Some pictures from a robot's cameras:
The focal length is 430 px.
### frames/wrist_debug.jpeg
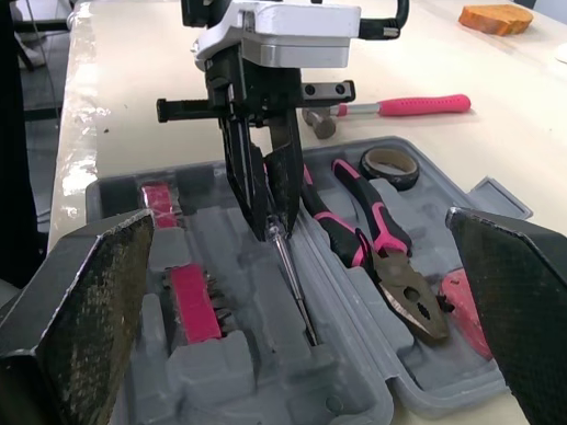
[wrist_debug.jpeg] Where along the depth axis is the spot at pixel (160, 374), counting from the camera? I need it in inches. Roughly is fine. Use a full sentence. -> The spot at pixel (160, 374) has a depth from the camera of 8 inches.
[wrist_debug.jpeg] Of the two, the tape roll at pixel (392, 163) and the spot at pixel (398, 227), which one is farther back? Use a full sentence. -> Of the tape roll at pixel (392, 163) and the spot at pixel (398, 227), the camera is farther from the tape roll at pixel (392, 163).
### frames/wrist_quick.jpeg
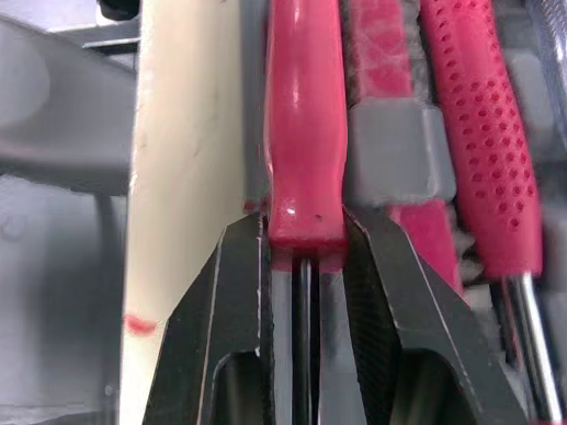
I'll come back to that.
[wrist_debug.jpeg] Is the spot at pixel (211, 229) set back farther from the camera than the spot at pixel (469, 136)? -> no
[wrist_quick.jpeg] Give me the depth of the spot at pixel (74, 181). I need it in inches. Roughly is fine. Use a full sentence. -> Seen from the camera, the spot at pixel (74, 181) lies at a depth of 11 inches.
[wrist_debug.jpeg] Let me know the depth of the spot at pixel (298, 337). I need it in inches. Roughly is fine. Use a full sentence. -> From the lens, the spot at pixel (298, 337) is about 8 inches away.
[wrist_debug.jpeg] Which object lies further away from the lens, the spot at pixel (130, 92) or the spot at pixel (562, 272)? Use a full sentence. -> In terms of distance to the camera, between the spot at pixel (130, 92) and the spot at pixel (562, 272) the larger belongs to the spot at pixel (130, 92).
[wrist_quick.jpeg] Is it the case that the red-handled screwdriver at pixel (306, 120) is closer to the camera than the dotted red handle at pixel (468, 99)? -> yes
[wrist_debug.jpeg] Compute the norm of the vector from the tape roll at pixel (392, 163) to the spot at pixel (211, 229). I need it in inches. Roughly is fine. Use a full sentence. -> The Euclidean distance from the tape roll at pixel (392, 163) to the spot at pixel (211, 229) measures 6 inches.
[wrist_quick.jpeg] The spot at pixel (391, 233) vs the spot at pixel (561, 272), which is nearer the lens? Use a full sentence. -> Of the two, the spot at pixel (391, 233) and the spot at pixel (561, 272), the one nearest the camera is the spot at pixel (391, 233).
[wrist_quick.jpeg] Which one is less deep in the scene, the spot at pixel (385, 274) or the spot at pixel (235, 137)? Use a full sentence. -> Of the spot at pixel (235, 137) and the spot at pixel (385, 274), the one nearer the lens is the spot at pixel (385, 274).
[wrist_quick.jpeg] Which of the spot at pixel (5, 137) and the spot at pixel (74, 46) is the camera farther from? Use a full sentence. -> Between the spot at pixel (74, 46) and the spot at pixel (5, 137), the one that lies farther from the camera is the spot at pixel (74, 46).
